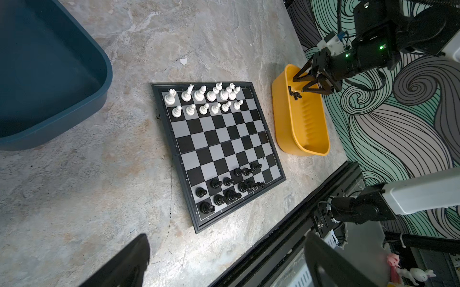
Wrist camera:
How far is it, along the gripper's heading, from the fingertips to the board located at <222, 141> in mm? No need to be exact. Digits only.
238
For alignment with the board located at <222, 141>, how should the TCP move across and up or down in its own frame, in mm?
left: 4, down: 51
